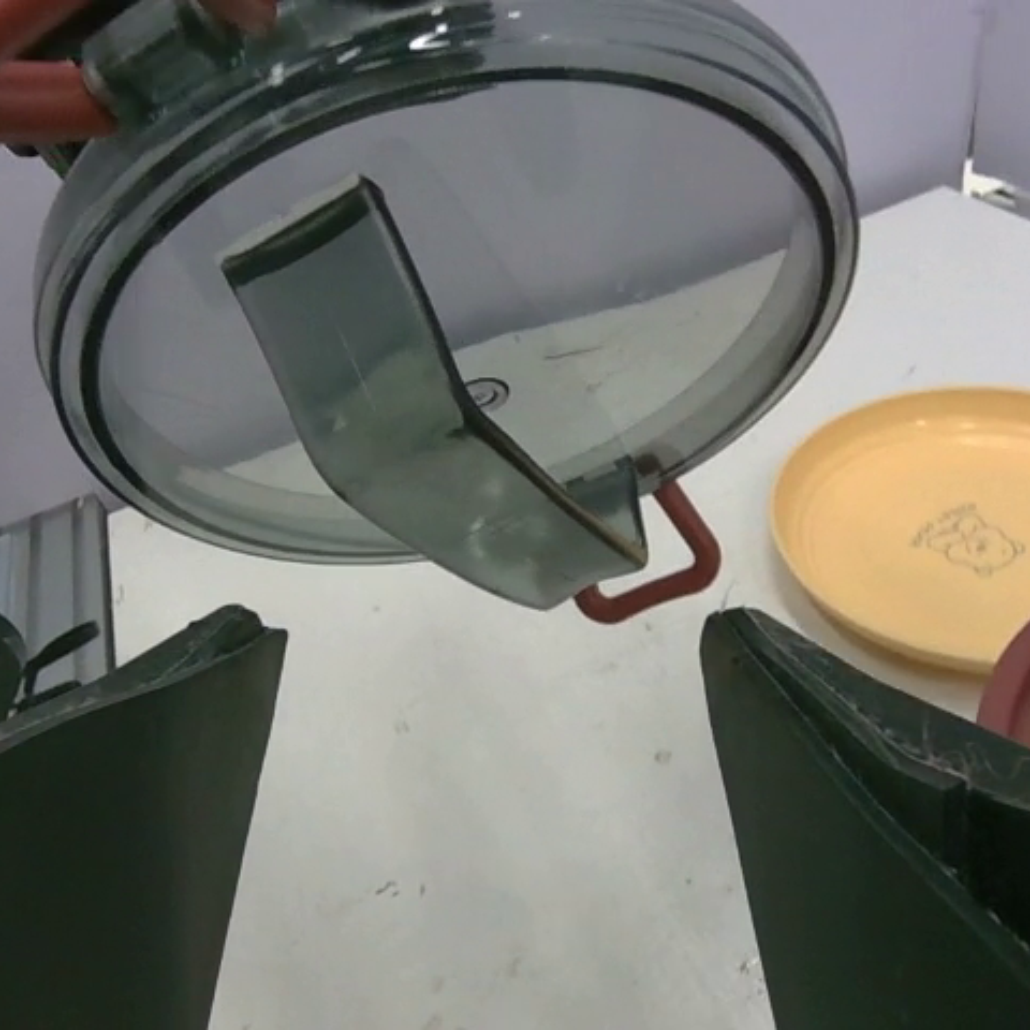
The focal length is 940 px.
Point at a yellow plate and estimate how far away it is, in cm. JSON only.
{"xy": [964, 498], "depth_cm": 48.3}
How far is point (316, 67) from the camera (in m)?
0.113
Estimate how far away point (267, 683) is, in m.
0.148
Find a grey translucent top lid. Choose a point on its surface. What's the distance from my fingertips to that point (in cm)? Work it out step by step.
Where the fingertips would meet: at (486, 628), depth ≈ 14.9 cm
Grey translucent top lid: at (668, 134), depth ≈ 13.5 cm
Forward = object depth − fingertip depth = 13.5 − 14.9 = -1.4 cm
Right of the fingertips ≈ 2.7 cm
Down from the fingertips ≈ -7.3 cm
Total distance = √(forward² + right² + down²) = √((-1.4)² + 2.7² + (-7.3)²) = 7.9 cm
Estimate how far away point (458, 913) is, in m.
0.376
